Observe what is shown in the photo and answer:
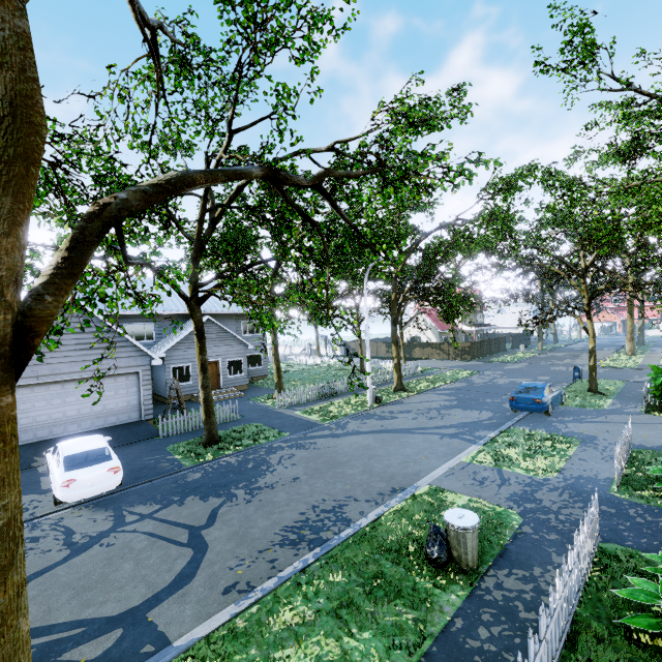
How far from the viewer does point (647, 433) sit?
1305 cm

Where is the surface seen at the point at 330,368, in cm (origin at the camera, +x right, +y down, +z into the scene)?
(-6, 407, 3572)

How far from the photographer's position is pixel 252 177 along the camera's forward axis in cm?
476

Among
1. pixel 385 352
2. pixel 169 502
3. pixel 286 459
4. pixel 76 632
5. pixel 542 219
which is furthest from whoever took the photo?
pixel 385 352

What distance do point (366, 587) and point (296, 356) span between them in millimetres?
41945

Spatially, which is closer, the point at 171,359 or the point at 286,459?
the point at 286,459

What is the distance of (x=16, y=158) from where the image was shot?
2.65 metres

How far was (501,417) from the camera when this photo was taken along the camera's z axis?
16625 mm

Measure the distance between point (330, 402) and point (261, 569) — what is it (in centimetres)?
1384

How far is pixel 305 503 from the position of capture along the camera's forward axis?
9414 millimetres

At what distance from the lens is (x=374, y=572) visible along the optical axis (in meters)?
6.58

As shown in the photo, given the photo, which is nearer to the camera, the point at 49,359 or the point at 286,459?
the point at 286,459

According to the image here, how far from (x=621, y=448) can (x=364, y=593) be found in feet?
28.7

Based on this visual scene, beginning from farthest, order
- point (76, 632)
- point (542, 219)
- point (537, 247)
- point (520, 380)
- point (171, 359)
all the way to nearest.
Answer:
point (542, 219), point (520, 380), point (171, 359), point (537, 247), point (76, 632)

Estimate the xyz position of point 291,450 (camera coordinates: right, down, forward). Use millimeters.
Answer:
(-1623, 4870, 13492)

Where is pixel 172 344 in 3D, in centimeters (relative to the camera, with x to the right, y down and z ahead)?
(-1058, 93, 2206)

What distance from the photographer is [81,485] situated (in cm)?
966

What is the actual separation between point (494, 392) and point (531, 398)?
619 centimetres

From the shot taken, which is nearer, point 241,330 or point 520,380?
point 520,380

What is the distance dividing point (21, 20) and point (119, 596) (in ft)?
28.4

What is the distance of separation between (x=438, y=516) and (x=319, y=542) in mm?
3066

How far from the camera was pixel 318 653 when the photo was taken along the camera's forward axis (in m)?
5.01

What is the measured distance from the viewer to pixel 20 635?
2.73m
